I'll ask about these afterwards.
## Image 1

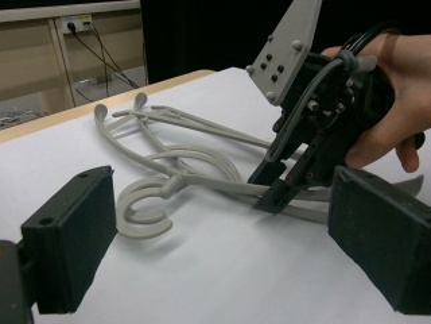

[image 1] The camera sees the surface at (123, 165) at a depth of 14 inches.
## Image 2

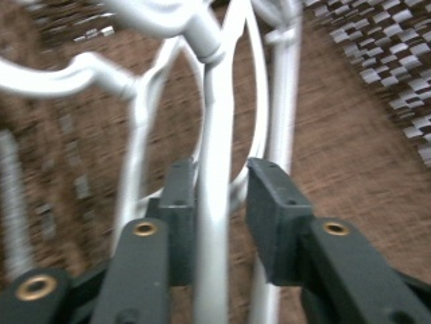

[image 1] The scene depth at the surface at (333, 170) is 9 inches.
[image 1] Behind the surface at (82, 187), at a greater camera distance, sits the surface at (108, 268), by 6 inches.
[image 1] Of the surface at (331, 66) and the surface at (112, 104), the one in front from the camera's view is the surface at (331, 66).
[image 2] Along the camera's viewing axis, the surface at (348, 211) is 8 inches out.
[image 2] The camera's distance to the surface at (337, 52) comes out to 11 inches.
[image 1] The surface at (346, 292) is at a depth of 9 inches.
